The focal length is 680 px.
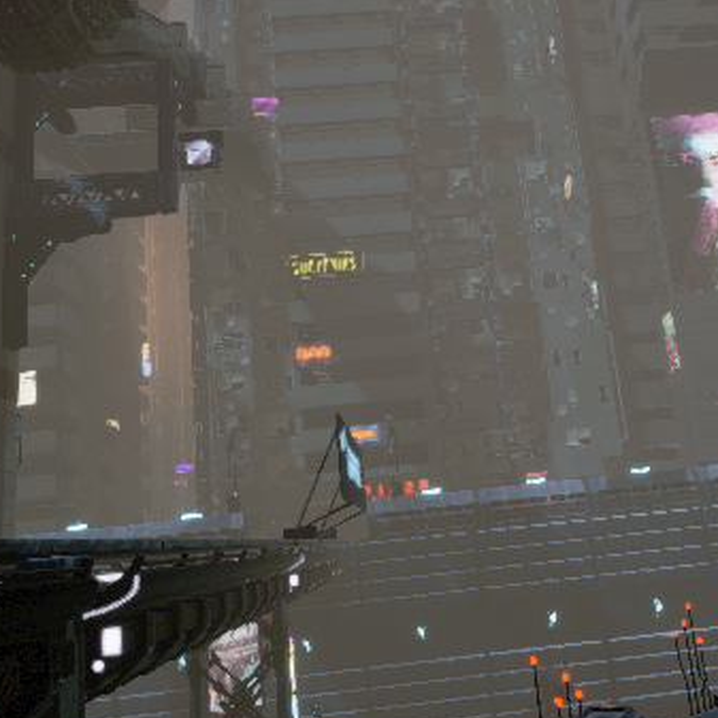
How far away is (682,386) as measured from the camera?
152 ft

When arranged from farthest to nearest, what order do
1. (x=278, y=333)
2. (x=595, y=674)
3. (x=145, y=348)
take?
(x=145, y=348), (x=278, y=333), (x=595, y=674)

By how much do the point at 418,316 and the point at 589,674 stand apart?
84.8 ft

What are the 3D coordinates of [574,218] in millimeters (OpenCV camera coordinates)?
(16731, -10675, 51396)

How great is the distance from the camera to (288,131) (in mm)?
52119

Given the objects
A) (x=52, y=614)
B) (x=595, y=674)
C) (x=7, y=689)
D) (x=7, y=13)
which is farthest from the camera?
(x=595, y=674)

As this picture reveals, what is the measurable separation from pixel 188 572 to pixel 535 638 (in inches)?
1037

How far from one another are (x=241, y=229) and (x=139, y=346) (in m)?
20.6

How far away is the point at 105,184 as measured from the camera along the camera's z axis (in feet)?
90.3

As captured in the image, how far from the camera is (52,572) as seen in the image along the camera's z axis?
7.41 metres

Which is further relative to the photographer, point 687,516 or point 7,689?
point 687,516

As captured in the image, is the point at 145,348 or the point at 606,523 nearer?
the point at 606,523

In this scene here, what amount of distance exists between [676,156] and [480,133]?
78.4 feet

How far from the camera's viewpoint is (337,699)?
32.4 metres

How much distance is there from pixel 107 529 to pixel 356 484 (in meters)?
21.6

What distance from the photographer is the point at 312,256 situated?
1920 inches

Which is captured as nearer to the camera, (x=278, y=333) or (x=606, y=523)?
(x=606, y=523)

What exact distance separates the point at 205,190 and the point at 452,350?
849 inches

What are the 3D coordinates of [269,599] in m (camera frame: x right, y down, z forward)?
(-2.18, 6.18, 17.41)

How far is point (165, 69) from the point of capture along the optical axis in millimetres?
28677

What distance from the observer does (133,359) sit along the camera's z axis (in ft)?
212

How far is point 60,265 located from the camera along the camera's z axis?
5440cm

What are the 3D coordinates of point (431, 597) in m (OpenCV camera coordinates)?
(3.76, 12.02, 33.23)
